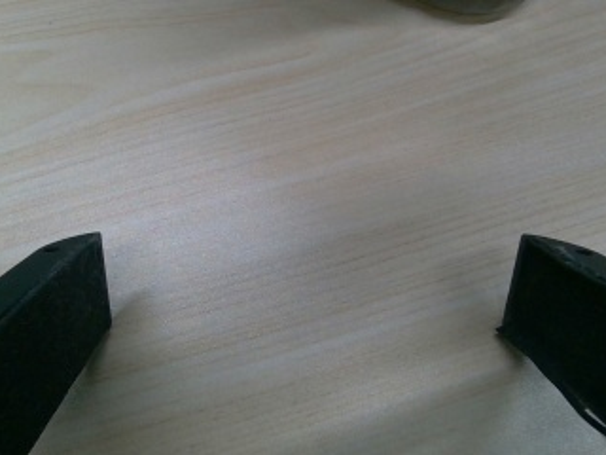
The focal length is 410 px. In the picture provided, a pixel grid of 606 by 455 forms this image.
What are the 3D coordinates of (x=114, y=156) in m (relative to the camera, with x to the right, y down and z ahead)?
(-0.056, -0.021, 0.118)

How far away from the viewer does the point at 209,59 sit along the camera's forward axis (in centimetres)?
13.8

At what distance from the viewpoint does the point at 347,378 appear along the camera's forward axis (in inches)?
3.79

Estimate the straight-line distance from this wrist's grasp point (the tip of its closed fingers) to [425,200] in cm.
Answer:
3.7

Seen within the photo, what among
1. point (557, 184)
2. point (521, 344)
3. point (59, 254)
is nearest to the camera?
point (59, 254)

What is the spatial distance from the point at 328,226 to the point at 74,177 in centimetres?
7.4

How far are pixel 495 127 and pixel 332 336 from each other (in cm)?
8.3

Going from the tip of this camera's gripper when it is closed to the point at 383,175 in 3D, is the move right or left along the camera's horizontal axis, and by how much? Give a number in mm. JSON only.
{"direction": "right", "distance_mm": 23}

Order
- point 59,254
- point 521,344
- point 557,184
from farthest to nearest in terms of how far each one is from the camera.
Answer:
point 557,184 → point 521,344 → point 59,254

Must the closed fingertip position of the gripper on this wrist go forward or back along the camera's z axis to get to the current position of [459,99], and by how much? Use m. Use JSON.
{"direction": "forward", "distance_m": 0.022}

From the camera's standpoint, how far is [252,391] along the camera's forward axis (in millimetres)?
93

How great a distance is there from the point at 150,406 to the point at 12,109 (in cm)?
10.4

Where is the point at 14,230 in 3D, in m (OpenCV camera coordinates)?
(-0.079, 0.001, 0.106)

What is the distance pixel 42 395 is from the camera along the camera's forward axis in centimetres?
6.4

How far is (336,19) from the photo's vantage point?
15.0 centimetres

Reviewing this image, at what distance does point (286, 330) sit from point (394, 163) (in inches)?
2.28

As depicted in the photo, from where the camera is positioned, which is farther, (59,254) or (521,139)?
(521,139)

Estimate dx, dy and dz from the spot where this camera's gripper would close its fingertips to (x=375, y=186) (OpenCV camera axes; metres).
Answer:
(0.020, -0.019, 0.005)

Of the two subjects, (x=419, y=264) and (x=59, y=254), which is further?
(x=419, y=264)

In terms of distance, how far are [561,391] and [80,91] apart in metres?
0.155

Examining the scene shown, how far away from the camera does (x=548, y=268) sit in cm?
7.5

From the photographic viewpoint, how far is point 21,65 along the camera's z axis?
0.435ft

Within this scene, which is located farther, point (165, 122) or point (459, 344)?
point (165, 122)

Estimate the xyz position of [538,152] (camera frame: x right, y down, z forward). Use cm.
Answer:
(7.0, -2.2, 12.8)

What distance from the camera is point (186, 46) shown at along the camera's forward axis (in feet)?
0.461

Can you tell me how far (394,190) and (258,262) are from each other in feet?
0.144

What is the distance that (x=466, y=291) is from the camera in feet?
0.353
